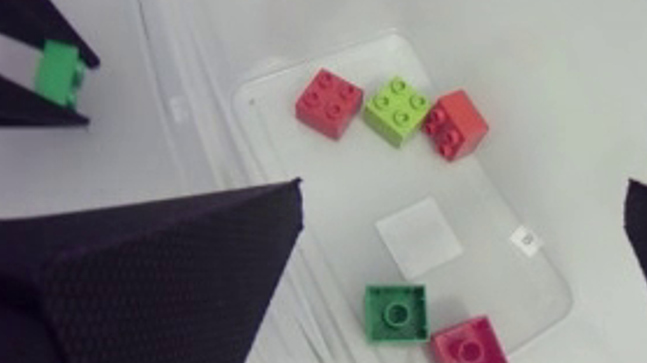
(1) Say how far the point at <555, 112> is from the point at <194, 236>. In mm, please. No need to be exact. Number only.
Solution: 218
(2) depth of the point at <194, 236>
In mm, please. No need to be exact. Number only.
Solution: 75
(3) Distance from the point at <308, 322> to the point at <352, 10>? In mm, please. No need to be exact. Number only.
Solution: 195
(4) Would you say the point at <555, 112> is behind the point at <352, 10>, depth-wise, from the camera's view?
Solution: no
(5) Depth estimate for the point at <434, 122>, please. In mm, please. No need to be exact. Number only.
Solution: 320
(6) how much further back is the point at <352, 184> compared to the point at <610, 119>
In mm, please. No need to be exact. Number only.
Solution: 116
